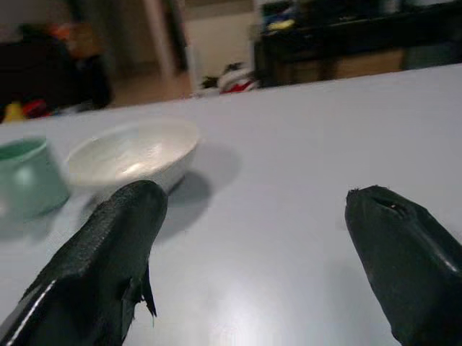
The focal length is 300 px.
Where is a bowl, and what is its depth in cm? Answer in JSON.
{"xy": [133, 156], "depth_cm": 39.6}
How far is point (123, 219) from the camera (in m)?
0.072
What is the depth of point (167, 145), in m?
0.396
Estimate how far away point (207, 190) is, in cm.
34.2
